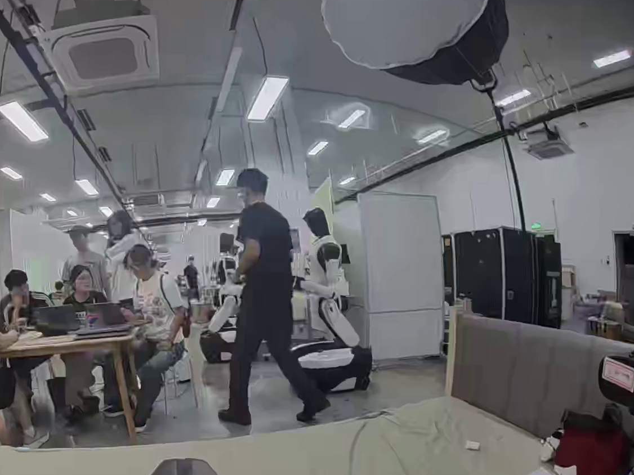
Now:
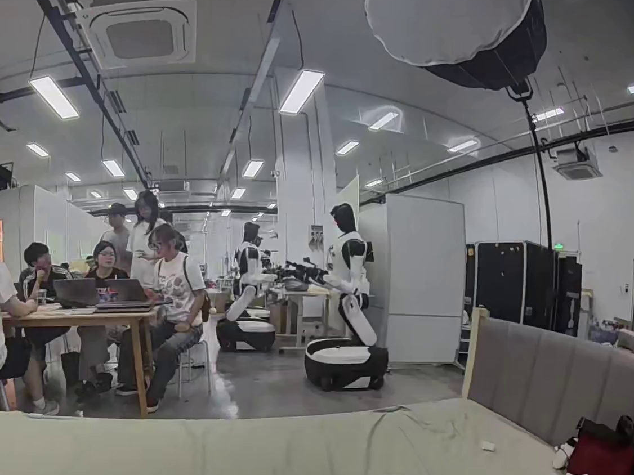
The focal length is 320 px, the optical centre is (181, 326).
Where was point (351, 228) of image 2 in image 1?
[325, 232]
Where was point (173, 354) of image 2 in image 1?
[157, 372]
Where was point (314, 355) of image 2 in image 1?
[298, 361]
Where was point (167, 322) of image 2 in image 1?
[149, 341]
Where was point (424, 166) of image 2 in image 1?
[395, 160]
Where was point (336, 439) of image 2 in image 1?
[319, 452]
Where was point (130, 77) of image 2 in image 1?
[97, 95]
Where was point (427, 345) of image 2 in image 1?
[410, 340]
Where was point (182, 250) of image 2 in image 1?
[159, 267]
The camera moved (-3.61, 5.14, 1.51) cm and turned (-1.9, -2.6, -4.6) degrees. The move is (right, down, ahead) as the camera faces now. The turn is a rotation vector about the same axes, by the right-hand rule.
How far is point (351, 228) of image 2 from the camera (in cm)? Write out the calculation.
In image 1: (325, 232)
Lens distortion: too large to triangulate
Estimated depth ≈ 232.9 cm
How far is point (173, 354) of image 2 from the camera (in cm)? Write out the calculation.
In image 1: (157, 372)
Lens distortion: small
With the camera's turn undone = (157, 372) rotated by (1.9, 2.6, 4.6) degrees = (168, 360)
Shift in y = 360 - 354 = 6 px, too small to triangulate
Estimated depth ≈ 209.5 cm
